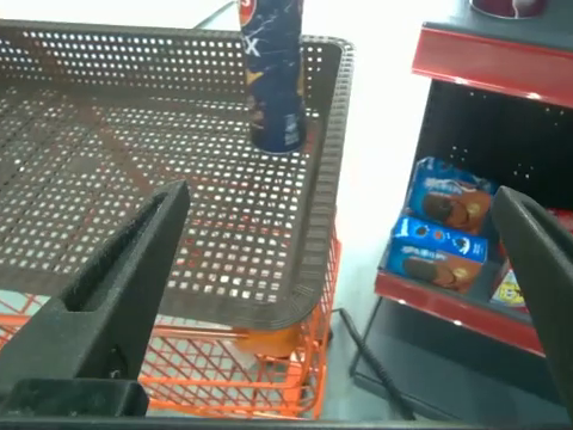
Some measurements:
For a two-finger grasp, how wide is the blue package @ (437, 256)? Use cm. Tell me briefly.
I'd put it at 13.1 cm.
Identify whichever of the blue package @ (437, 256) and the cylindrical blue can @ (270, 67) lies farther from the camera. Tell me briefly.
Farther: the blue package
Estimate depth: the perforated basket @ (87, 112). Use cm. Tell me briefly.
47.5 cm, roughly.
